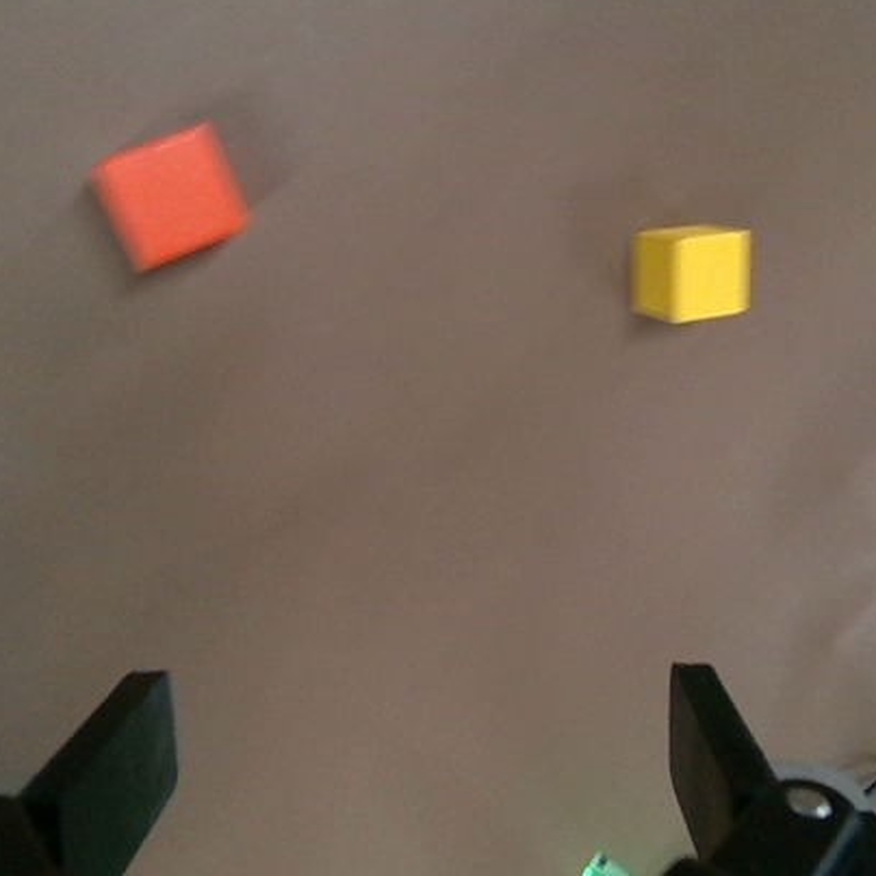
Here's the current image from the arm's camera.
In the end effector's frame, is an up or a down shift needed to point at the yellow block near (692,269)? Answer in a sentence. In the end effector's frame, pointing straight at the yellow block near (692,269) requires the gripper to move up.
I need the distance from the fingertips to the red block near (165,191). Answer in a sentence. The red block near (165,191) lies roughly 28.8 centimetres from the fingertips.
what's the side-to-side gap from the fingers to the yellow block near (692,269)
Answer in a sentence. The TCP must translate sideways to align with the yellow block near (692,269), by 13.6 centimetres to the right.
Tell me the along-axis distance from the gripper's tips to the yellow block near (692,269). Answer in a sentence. The approach depth from the fingertips to the yellow block near (692,269) is about 34.2 centimetres.
